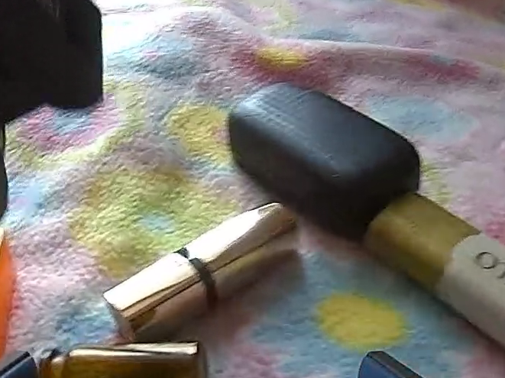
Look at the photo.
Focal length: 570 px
If the camera wanted to lean toward the small amber bottle at [150, 377], which way would it lean, right or left?
left
After applying np.flipud to the image, which would appear higher, the small amber bottle at [150, 377] or the gold lipstick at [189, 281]?
the small amber bottle
